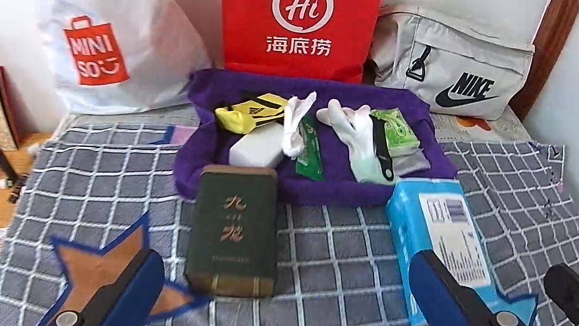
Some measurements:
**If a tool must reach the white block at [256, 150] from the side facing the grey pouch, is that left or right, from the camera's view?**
Right

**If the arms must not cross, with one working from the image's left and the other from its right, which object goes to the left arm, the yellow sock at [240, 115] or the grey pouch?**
The yellow sock

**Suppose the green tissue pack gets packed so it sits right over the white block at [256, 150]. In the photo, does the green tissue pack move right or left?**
Left

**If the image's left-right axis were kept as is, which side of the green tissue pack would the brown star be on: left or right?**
Left

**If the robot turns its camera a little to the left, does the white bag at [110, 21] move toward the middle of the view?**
Yes

